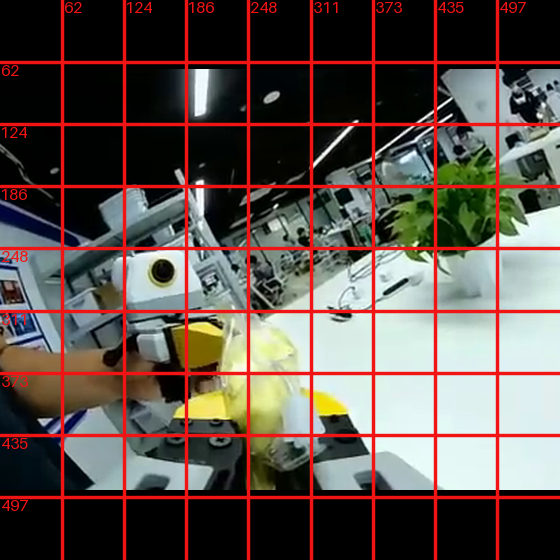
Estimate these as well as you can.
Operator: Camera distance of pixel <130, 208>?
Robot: Roughly 2.06 m.
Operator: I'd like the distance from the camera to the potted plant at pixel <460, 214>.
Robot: Roughly 0.47 m.
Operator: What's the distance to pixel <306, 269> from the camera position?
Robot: Roughly 5.71 m.
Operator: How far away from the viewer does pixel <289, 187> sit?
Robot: Roughly 5.82 m.
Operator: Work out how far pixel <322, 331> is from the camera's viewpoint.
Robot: Roughly 1.00 m.
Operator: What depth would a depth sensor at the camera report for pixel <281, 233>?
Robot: Roughly 5.75 m.
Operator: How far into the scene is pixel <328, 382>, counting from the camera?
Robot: Roughly 0.65 m.
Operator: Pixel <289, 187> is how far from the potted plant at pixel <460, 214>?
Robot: Roughly 5.65 m.
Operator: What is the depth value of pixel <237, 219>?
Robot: Roughly 5.76 m.
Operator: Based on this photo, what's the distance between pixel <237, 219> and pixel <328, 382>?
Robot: Roughly 5.41 m.
